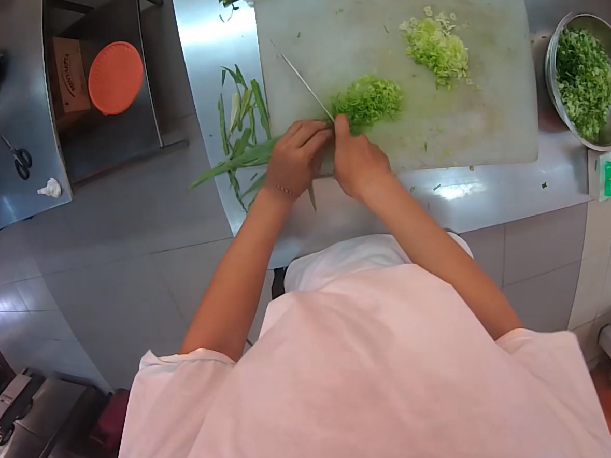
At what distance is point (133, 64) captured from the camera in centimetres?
100.8

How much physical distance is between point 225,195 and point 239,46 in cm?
26.3

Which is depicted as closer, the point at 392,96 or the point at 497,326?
the point at 497,326

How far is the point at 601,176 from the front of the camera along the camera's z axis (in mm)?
425

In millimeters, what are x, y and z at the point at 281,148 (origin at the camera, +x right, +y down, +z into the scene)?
(-34, -112, 437)

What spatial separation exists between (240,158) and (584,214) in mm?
1968

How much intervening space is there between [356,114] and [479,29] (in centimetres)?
26.8

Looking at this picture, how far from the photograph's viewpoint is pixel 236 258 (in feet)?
1.37

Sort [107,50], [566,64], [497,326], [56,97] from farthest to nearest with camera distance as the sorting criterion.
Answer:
[107,50]
[56,97]
[566,64]
[497,326]

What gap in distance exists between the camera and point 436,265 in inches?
13.49

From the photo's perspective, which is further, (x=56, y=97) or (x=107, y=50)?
(x=107, y=50)

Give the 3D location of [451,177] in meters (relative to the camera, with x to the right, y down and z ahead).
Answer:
(0.255, -0.089, 0.511)

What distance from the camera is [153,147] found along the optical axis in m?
1.22

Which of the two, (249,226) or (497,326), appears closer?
(497,326)

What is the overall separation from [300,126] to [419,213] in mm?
206

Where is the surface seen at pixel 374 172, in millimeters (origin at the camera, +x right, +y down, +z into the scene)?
(85, -70, 386)

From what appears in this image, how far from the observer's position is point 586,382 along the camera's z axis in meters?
0.20

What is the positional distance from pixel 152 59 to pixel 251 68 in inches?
34.51

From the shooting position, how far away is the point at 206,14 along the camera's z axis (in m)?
0.44

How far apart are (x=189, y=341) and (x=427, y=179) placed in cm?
44.9

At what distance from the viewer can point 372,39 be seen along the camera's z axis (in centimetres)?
42.3

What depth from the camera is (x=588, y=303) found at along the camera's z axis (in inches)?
63.03

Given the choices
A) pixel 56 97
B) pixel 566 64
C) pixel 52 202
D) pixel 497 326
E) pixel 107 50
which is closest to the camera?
pixel 497 326
